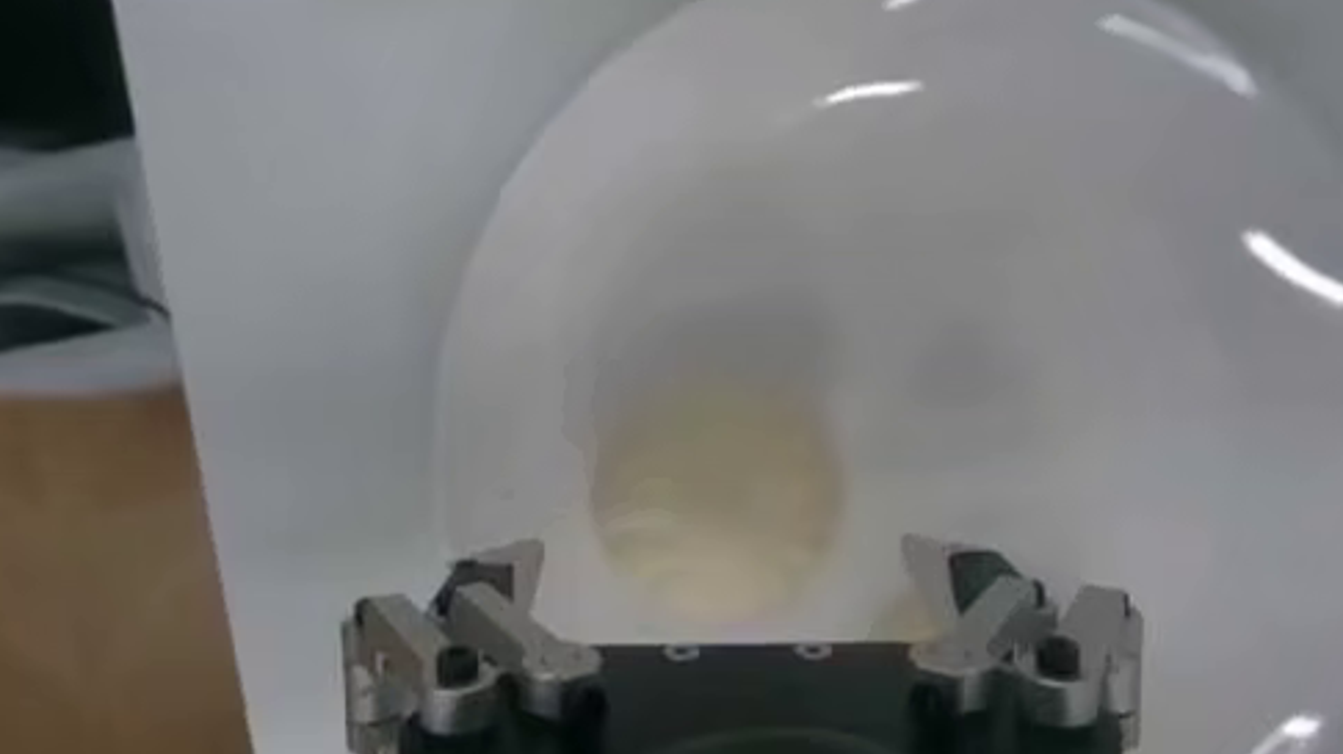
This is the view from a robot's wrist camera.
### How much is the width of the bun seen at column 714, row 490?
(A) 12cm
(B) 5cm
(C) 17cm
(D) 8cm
D

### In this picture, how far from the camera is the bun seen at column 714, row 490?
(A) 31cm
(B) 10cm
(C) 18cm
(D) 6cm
A

